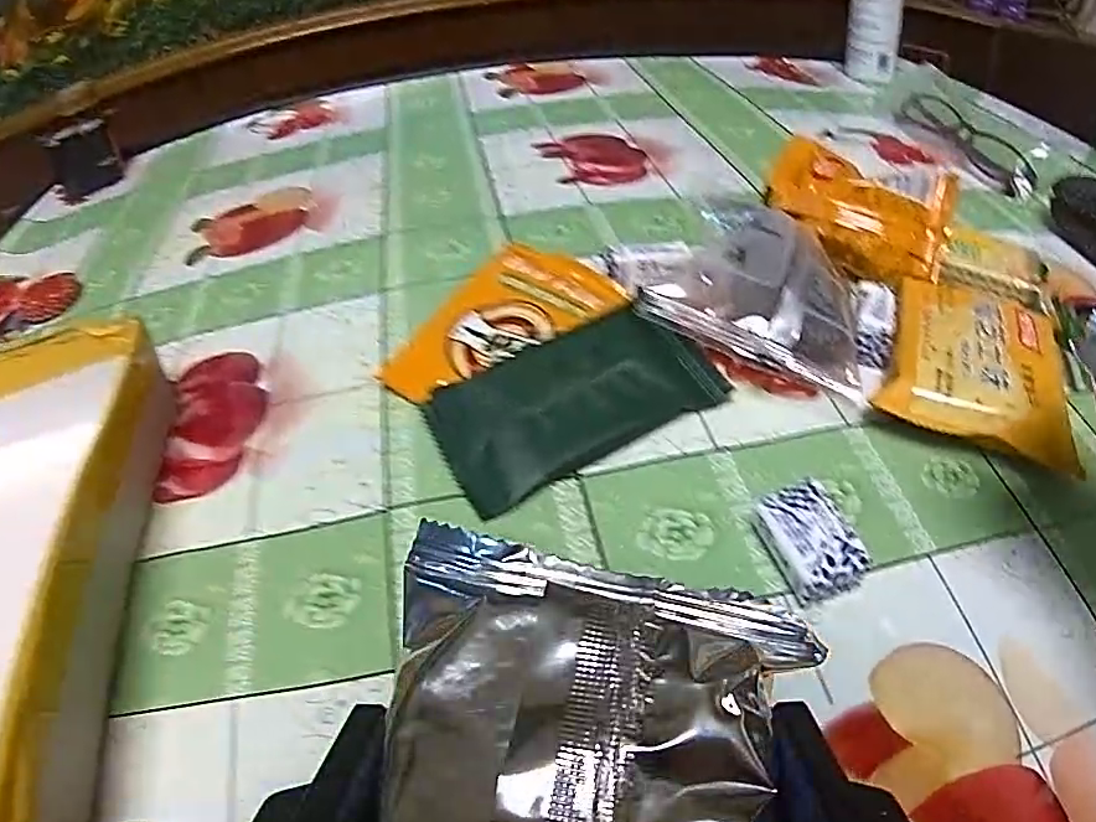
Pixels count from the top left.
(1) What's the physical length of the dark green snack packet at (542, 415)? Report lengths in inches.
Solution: I'd guess 3.6 inches.
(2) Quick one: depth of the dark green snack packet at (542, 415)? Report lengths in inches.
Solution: That's 9.4 inches.
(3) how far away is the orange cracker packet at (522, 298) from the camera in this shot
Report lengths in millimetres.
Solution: About 278 millimetres.
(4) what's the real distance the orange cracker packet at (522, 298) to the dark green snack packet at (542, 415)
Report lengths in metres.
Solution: It's about 0.064 metres.
